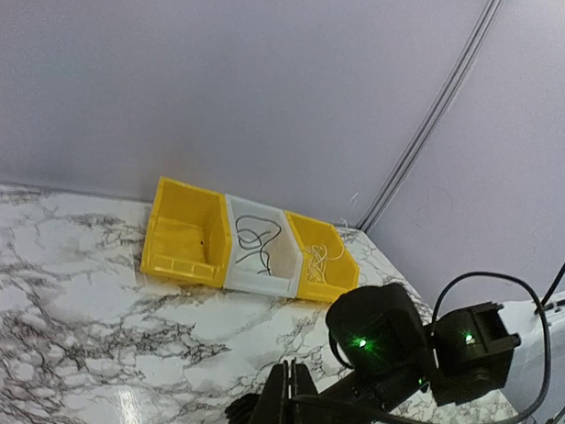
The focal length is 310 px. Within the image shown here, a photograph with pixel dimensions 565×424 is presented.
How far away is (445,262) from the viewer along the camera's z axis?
0.740 metres

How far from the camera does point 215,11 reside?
429 millimetres

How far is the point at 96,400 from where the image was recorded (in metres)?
0.233

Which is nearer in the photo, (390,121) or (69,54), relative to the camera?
(69,54)

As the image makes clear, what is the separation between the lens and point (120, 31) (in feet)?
1.257

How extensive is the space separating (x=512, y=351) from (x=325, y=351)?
301mm

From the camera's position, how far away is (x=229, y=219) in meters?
0.488

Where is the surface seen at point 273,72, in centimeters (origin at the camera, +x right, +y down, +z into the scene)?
(-1.7, -26.2, 54.2)

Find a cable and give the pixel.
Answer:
(254, 237)

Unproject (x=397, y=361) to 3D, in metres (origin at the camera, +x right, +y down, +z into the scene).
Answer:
(0.093, 0.120, 0.219)

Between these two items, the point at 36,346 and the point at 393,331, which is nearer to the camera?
the point at 393,331

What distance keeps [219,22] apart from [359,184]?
22.07 inches

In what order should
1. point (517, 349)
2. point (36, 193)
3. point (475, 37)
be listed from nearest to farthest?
point (517, 349), point (36, 193), point (475, 37)

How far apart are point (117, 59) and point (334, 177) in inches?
22.36

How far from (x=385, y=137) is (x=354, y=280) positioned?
42.7cm

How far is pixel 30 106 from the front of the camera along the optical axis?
1.225ft

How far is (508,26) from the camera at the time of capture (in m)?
0.603

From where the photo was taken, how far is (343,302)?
25.4 centimetres
